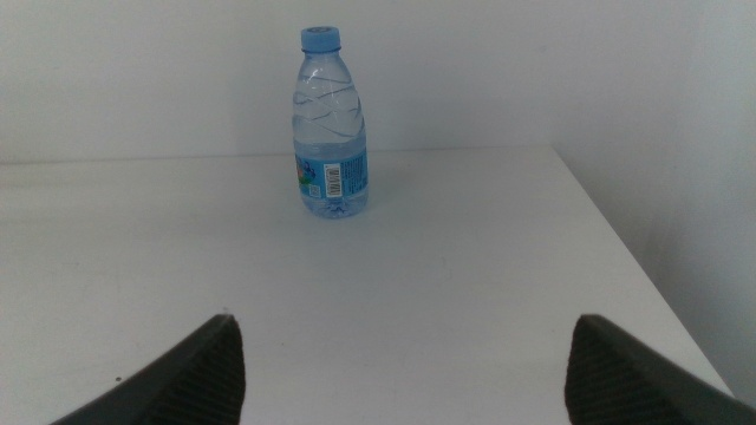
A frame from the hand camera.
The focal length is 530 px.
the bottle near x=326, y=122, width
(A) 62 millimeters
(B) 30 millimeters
(A) 62 millimeters
